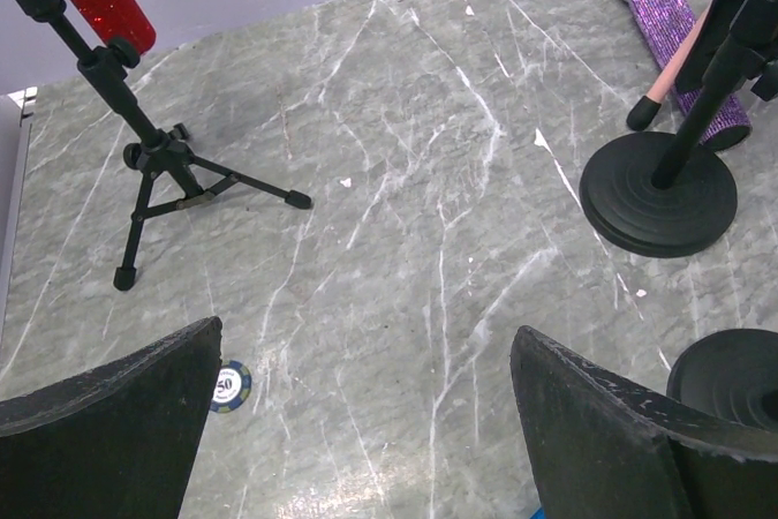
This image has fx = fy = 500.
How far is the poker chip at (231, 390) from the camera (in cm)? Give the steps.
Actual size ≈ 3.8 cm
Edges: (226, 412), (240, 362)
Apparent size = sqrt((240 - 226)^2 + (412 - 362)^2) = 52 px
Depth = focal length * actual size / apparent size = 500 * 3.8 / 52 = 36.5 cm
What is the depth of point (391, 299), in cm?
39.3
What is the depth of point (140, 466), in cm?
10.0
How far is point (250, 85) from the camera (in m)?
0.530
